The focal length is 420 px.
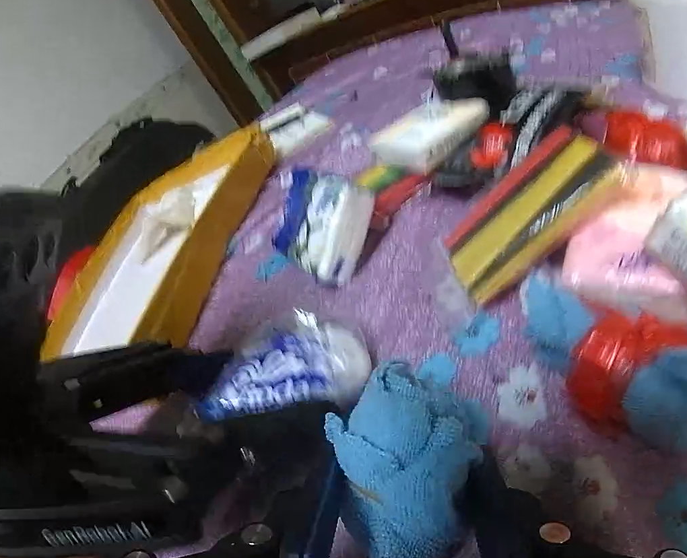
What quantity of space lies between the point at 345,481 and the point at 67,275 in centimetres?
93.4

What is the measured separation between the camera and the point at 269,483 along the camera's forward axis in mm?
153

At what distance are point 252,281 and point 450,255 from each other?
150mm

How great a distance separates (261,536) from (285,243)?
190mm

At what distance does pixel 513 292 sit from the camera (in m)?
0.16

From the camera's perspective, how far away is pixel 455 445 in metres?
0.09

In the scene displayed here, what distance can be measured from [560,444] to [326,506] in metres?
0.08

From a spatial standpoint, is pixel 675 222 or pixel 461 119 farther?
pixel 461 119

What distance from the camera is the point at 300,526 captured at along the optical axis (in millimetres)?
74

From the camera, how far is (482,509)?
3.15 inches

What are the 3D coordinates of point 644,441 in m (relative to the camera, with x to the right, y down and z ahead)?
(0.087, 0.045, 0.090)

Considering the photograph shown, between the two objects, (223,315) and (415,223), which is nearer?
(415,223)

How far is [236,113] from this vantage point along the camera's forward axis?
1.66 metres

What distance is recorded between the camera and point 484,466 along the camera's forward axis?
0.299 feet

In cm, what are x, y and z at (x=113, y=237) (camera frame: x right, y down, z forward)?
(-29.0, -6.2, 46.4)

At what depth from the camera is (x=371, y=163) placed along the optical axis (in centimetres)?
31.7

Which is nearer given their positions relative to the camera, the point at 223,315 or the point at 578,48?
the point at 223,315
